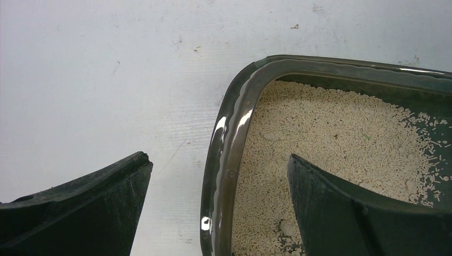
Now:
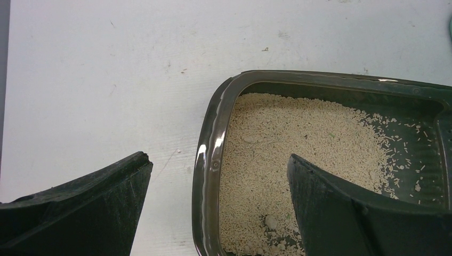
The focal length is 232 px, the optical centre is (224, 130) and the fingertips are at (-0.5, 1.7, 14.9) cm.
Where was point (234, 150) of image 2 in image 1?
[251, 147]
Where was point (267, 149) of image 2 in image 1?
[290, 148]
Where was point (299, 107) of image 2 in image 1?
[331, 100]
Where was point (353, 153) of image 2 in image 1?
[390, 159]
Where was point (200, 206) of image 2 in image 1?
[211, 213]
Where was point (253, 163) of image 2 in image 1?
[272, 163]
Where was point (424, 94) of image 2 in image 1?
out of view
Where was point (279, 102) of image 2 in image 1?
[307, 93]
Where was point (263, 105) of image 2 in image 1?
[288, 97]
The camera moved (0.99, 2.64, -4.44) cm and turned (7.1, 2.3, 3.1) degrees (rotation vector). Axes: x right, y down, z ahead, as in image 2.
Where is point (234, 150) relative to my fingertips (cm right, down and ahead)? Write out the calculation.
Match in image 1: (251, 147)
Lens distortion: small
Without the rotation = (251, 147) rotated by (-7.1, -2.3, -3.1) degrees = (244, 175)
Shift in y = 175 - 150 = 25 px
Pixels from centre = 175 - 130 = 45 px
Depth = (focal length · move down - pixels from centre · move ahead) / shift = (232 · 2.64 - 45 · (-4.44)) / 25 = (612.48 - (-199.8)) / 25 = 812.28 / 25 = 32.5 cm
Right of the camera = (x - centre x) · depth / focal length = (234 - 224) · 32.5 / 232 = 1.4 cm
Down from the camera = (y - centre y) · depth / focal length = (150 - 130) · 32.5 / 232 = 2.8 cm
From the fingertips = (right, down, depth) - fingertips = (1.4, 2.8, 32.5) - (-0.5, 1.7, 14.9) = (1.9, 1.1, 17.6) cm
Would the fingertips close on that exact spot? no
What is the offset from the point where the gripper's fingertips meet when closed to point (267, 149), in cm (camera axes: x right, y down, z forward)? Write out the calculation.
Match in image 1: (290, 148)
Lens distortion: small
Without the rotation = (290, 148) rotated by (-7.1, -2.3, -3.1) degrees = (283, 174)
Shift in y = 174 - 149 = 25 px
Pixels from centre = 174 - 130 = 44 px
Depth = (focal length · move down - pixels from centre · move ahead) / shift = (232 · 2.64 - 44 · (-4.44)) / 25 = (612.48 - (-195.36)) / 25 = 807.84 / 25 = 32.3 cm
Right of the camera = (x - centre x) · depth / focal length = (267 - 224) · 32.3 / 232 = 6.0 cm
Down from the camera = (y - centre y) · depth / focal length = (149 - 130) · 32.3 / 232 = 2.6 cm
From the fingertips = (right, down, depth) - fingertips = (6.0, 2.6, 32.3) - (-0.5, 1.7, 14.9) = (6.5, 0.9, 17.4) cm
Would the fingertips close on that exact spot? no
